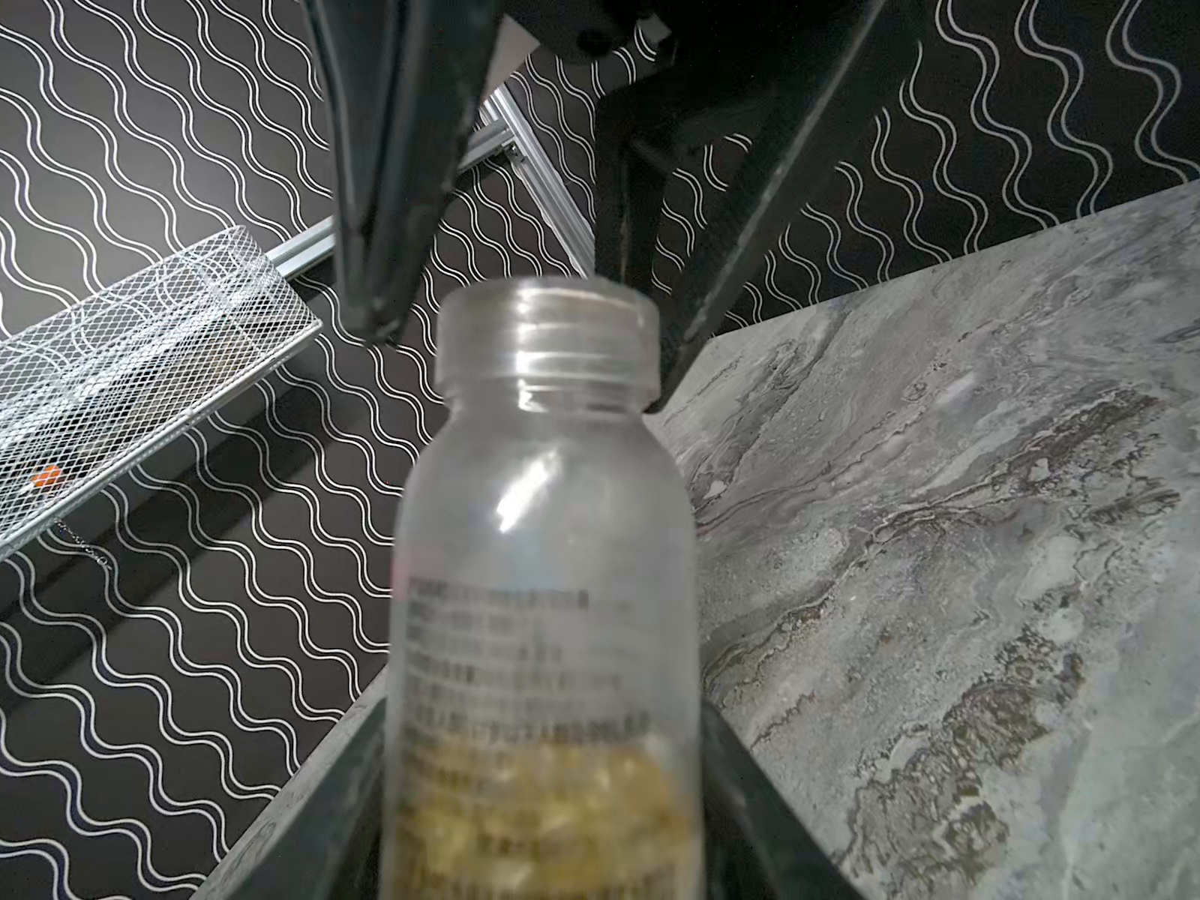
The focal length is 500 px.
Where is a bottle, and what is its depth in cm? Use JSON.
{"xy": [541, 717], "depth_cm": 6.2}
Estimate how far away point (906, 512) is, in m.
0.297
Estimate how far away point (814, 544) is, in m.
0.320
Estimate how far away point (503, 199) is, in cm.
77.5
